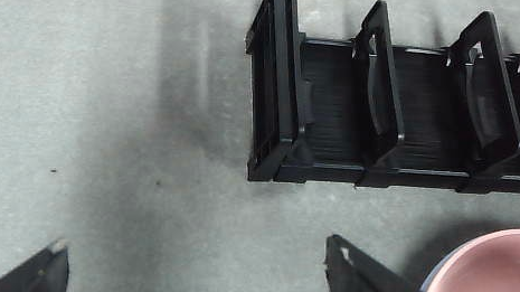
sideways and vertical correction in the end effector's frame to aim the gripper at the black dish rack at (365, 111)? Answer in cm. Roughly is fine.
13 right and 5 down
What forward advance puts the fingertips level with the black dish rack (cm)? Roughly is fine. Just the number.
27
